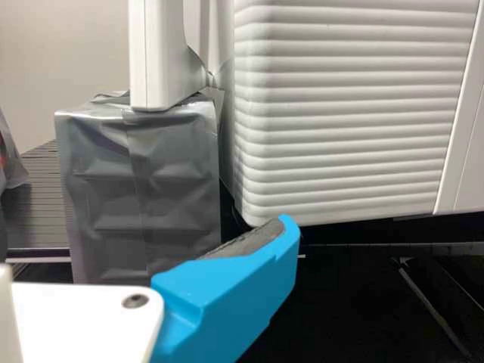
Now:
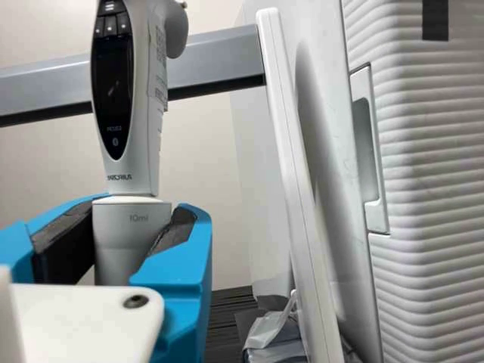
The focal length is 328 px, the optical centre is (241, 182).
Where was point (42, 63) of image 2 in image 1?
out of view
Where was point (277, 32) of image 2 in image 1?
out of view
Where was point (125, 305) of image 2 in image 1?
on the gripper
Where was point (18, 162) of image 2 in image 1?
out of view
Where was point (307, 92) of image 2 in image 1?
out of view
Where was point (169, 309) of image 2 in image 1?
on the gripper
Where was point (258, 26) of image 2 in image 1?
out of view
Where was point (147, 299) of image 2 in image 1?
on the gripper
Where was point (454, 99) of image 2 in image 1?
out of view
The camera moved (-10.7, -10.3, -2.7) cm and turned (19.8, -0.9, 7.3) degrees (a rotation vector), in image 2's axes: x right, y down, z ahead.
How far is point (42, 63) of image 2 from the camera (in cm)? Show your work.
In image 1: out of view, so can't triangulate
Depth by eye ≈ 29.2 cm
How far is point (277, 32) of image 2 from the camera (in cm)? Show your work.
In image 1: out of view, so can't triangulate
Depth by eye ≈ 27.0 cm
